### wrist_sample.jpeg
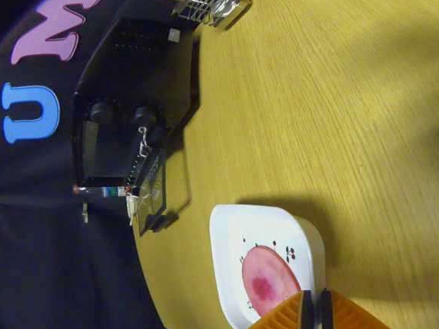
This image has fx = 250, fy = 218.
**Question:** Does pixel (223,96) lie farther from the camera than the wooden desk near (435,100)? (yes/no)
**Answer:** Yes

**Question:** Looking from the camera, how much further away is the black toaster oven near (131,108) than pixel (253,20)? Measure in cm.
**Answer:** 5.9

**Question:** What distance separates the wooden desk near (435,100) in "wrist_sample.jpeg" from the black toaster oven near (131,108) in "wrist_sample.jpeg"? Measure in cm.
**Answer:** 37.2

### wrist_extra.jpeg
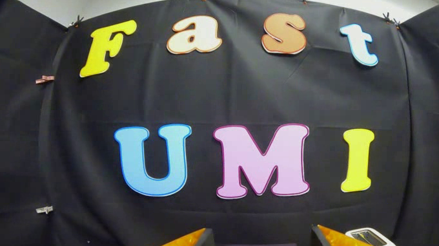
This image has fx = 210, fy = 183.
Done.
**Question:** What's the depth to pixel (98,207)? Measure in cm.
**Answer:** 77.5

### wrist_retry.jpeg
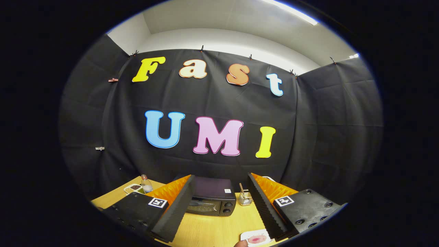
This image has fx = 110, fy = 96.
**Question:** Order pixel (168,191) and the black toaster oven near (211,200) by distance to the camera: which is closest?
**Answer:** pixel (168,191)

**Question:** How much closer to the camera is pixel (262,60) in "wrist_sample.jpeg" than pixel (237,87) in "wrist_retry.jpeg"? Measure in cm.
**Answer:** 57.9

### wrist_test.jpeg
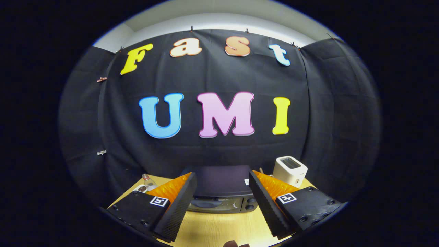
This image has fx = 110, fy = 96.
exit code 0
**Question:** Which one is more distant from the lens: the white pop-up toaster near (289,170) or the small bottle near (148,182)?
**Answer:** white pop-up toaster

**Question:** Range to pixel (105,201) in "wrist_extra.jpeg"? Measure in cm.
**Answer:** 78.2

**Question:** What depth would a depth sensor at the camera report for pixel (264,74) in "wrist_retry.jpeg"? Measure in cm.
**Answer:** 88.2

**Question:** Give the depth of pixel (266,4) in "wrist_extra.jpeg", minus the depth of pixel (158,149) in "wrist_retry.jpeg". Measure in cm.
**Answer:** 16.9

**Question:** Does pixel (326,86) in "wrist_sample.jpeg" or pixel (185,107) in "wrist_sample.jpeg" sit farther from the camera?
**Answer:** pixel (185,107) in "wrist_sample.jpeg"

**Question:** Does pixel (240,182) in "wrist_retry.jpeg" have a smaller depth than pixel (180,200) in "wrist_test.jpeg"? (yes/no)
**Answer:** No

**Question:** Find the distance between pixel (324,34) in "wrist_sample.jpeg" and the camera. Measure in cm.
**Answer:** 17.9

